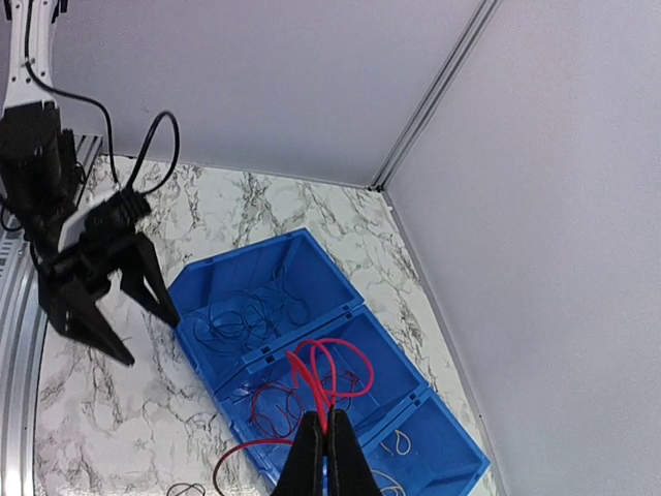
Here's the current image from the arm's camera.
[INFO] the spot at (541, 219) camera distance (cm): 53
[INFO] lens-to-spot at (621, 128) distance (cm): 39
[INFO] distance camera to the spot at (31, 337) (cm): 38
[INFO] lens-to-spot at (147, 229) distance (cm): 58
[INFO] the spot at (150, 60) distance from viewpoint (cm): 59
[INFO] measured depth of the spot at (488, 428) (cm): 57
